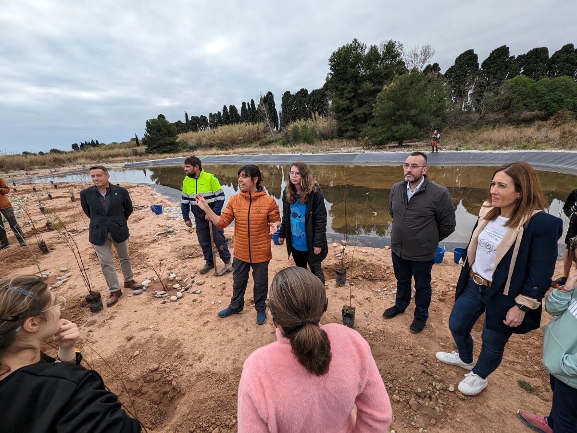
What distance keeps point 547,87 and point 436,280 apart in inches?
1115

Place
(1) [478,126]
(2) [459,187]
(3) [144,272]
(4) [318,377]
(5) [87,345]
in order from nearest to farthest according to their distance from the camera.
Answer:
1. (4) [318,377]
2. (5) [87,345]
3. (3) [144,272]
4. (2) [459,187]
5. (1) [478,126]

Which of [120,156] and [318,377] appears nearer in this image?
[318,377]

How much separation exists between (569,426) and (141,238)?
6.71 metres

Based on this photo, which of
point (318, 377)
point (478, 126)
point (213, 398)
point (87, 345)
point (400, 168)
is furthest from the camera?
point (478, 126)

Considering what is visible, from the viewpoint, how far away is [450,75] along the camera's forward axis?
2884 centimetres

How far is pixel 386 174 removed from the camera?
39.7 feet

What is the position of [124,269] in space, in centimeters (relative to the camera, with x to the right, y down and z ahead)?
(-250, 81, 376)

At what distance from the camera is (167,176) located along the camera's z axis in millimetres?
18125

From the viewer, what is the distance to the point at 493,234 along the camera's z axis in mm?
1757

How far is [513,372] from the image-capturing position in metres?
2.15

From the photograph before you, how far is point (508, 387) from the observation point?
2.02 metres

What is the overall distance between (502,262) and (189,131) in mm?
52923

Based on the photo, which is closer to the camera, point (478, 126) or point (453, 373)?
point (453, 373)

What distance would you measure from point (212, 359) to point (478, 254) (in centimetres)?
261

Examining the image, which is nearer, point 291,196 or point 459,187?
point 291,196

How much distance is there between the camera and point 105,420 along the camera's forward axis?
2.73ft

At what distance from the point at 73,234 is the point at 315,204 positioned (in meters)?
6.86

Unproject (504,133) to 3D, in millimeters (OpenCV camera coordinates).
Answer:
(14746, -5659, 16797)

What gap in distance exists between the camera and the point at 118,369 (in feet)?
8.16

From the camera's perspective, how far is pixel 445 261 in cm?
412

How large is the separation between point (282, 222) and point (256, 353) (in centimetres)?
232

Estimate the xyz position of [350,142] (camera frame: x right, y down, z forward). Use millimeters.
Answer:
(5945, -7148, 23688)
